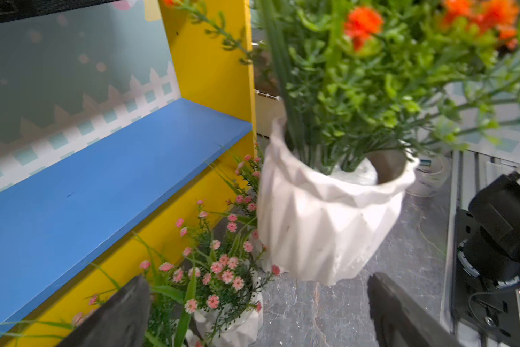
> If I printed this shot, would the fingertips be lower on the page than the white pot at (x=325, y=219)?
Yes.
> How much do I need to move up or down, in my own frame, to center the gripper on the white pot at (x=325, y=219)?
0.009 metres up relative to the gripper axis.
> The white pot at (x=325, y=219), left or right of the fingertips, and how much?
Looks like 0.034 metres right.
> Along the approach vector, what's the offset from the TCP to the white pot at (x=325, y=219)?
0.029 metres ahead.
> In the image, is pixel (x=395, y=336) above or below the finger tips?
In the image, pixel (x=395, y=336) is below the finger tips.
